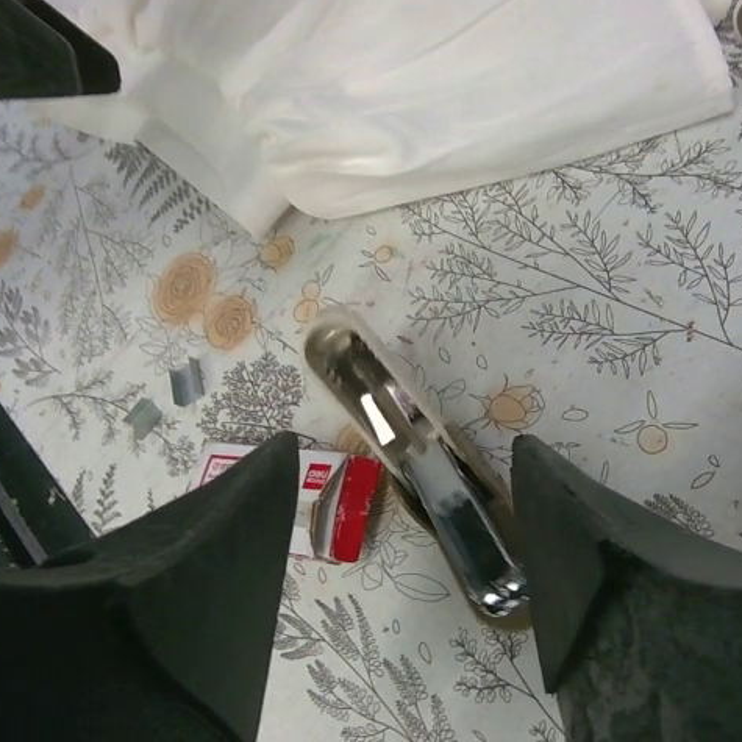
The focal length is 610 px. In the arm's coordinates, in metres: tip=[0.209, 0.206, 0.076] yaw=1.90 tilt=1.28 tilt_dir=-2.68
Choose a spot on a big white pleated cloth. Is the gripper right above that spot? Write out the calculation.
Big white pleated cloth: pixel (333, 105)
Spot straight below the gripper: (468, 485)
Gap right in the image ≈ -0.043 m
Gap up in the image ≈ 0.154 m
Image right, in the arm's axes = (cos(yaw), sin(yaw)) = (cos(1.90), sin(1.90)) = (-0.323, 0.946)
Image up, in the arm's axes = (-sin(yaw), cos(yaw)) = (-0.946, -0.323)
Move = gap right · image right + gap up · image up = -0.043 · (-0.323, 0.946) + 0.154 · (-0.946, -0.323) = (-0.132, -0.090) m
Goal = tip + move = (0.209, 0.206) + (-0.132, -0.090) = (0.077, 0.116) m
Length of the move = √((-0.132)² + (-0.090)²) = 0.160 m
Lined up (within 0.02 m)? 0.160 ≥ 0.02, so no
